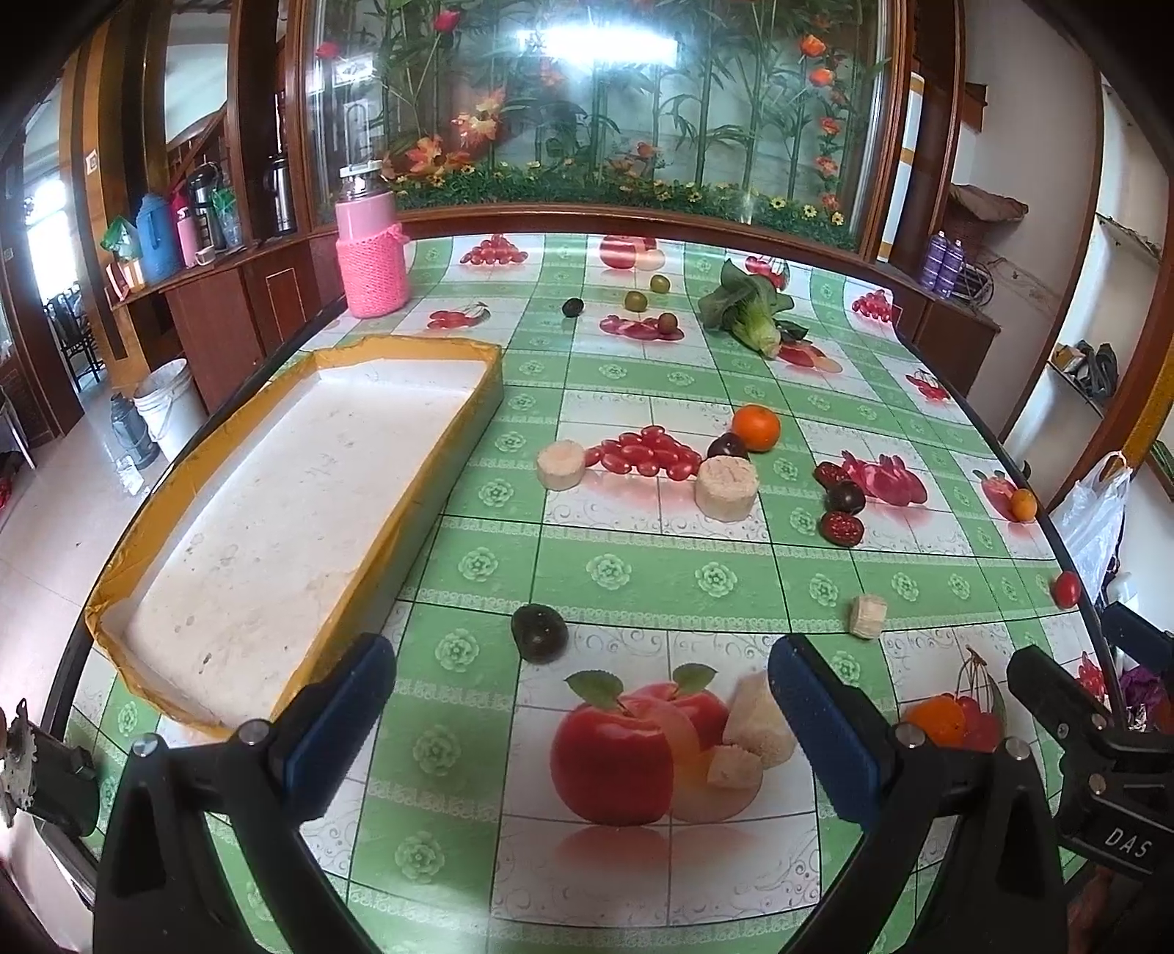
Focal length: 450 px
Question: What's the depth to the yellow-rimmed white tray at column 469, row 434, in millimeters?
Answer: It's 268 millimeters away.

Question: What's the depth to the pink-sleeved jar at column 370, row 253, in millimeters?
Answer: It's 392 millimeters away.

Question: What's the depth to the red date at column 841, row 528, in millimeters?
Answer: It's 242 millimeters away.

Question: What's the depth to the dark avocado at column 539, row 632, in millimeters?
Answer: It's 184 millimeters away.

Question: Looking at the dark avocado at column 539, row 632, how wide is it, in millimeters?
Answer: Probably around 24 millimeters.

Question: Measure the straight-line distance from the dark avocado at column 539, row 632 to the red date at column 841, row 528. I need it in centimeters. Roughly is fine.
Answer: About 19 centimeters, straight-line.

